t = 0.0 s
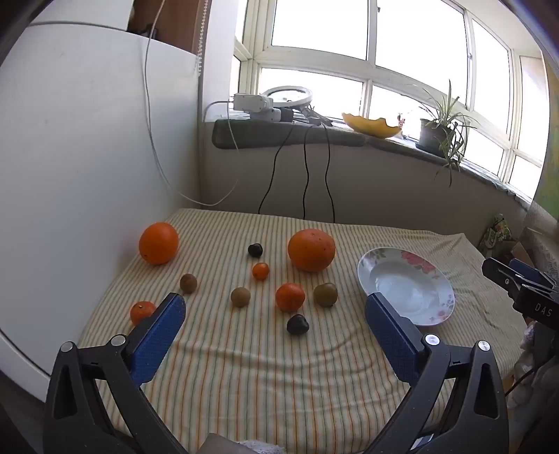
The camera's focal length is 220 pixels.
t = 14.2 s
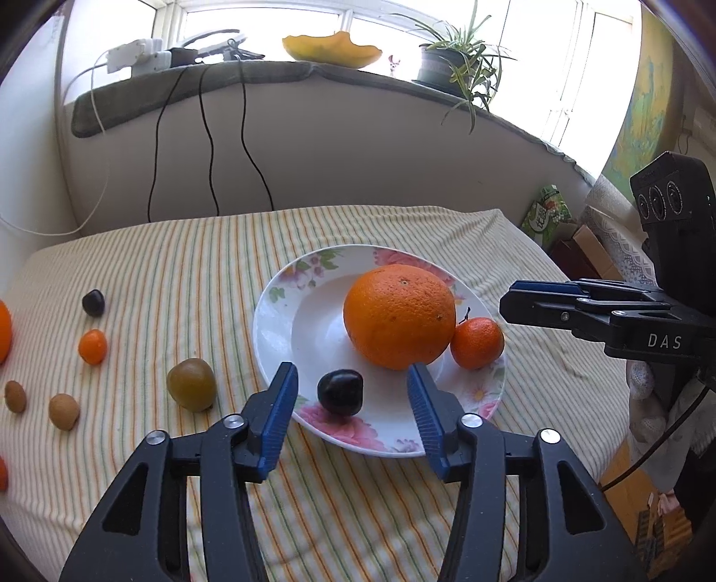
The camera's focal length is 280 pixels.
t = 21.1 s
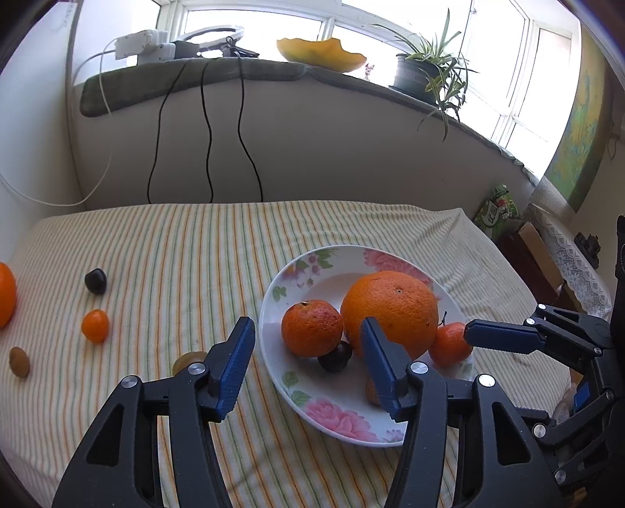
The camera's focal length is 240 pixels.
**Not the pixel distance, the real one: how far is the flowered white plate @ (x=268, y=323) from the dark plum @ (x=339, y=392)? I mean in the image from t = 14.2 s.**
~2.8 inches.

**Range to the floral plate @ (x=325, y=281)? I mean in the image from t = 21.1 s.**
~8.2 inches.

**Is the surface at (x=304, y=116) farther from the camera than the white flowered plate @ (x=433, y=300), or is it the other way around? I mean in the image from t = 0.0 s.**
The surface at (x=304, y=116).

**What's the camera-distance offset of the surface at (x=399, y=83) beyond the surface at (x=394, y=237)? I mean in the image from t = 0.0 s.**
~19.6 inches.

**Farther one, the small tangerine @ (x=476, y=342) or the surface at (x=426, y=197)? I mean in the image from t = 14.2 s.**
The surface at (x=426, y=197).

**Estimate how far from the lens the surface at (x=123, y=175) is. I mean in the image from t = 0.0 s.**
~10.9 inches.

